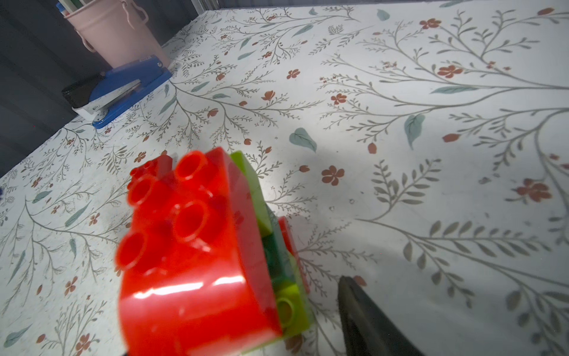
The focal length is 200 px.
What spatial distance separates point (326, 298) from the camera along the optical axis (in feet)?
0.380

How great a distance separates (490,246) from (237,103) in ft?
0.796

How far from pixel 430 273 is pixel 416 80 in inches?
6.02

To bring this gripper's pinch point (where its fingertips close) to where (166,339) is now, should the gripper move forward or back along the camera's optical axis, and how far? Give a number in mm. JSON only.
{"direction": "back", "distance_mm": 47}

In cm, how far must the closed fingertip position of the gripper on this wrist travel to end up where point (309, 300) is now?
3.5

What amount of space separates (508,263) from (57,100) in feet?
2.159

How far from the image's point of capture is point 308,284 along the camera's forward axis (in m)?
0.122

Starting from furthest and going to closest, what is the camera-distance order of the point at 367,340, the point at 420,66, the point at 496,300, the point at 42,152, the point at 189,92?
the point at 42,152, the point at 189,92, the point at 420,66, the point at 496,300, the point at 367,340

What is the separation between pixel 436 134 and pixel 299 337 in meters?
0.157

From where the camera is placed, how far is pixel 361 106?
0.595ft

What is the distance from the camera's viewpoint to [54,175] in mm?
298

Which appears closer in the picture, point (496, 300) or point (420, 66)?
point (496, 300)

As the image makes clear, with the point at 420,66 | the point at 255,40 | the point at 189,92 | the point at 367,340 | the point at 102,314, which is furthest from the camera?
the point at 255,40

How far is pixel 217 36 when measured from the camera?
0.383 metres

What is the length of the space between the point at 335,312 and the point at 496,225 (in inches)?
3.90

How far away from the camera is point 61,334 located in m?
0.156

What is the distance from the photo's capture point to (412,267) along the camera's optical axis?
0.111 meters

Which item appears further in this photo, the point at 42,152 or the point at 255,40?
the point at 42,152

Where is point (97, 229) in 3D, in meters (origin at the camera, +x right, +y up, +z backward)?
(-0.184, -0.053, -0.206)

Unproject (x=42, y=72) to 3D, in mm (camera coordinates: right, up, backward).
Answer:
(-441, 181, -375)

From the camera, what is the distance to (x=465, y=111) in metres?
0.148

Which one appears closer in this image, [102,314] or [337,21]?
[102,314]

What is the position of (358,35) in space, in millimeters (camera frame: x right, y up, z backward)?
(99, 156, -240)

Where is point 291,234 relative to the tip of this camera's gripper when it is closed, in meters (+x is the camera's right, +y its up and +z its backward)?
(0.010, 0.012, -0.044)

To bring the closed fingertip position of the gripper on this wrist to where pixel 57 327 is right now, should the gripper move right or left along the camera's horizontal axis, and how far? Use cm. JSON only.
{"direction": "left", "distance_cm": 17.7}

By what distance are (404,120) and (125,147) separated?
0.331 metres

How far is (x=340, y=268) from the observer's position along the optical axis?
121mm
